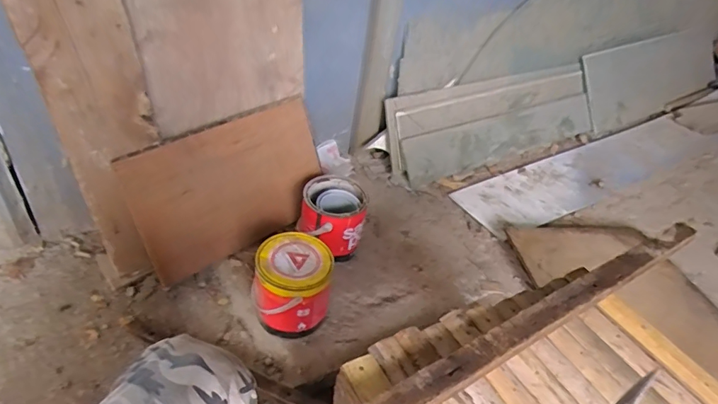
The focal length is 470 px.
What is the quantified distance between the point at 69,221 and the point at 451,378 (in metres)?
0.98

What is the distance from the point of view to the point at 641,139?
1.85m

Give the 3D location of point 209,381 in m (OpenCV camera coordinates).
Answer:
(-0.135, 0.162, 0.408)

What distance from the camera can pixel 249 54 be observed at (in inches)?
43.13

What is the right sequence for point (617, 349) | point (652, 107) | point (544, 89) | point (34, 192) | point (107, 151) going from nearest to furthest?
point (617, 349), point (107, 151), point (34, 192), point (544, 89), point (652, 107)

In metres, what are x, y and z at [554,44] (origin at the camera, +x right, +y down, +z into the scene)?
(0.692, -0.556, 1.707)

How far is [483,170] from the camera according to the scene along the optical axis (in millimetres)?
1529

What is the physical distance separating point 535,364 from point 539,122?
1317mm

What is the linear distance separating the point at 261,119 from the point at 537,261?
2.463 ft

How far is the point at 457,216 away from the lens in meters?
1.34

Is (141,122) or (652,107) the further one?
(652,107)

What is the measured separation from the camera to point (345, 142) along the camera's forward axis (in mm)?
1456

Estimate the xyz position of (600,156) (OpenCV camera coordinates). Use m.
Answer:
(0.855, -0.159, 1.704)

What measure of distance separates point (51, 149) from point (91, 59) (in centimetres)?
27.4

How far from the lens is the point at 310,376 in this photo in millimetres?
859

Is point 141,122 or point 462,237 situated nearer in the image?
point 141,122

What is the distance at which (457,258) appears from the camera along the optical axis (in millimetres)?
1216

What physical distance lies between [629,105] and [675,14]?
49.7 cm

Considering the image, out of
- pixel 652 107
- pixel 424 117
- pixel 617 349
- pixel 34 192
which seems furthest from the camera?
pixel 652 107

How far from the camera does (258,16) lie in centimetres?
108.9

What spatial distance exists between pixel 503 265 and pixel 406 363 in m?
0.76

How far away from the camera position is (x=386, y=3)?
126.2cm
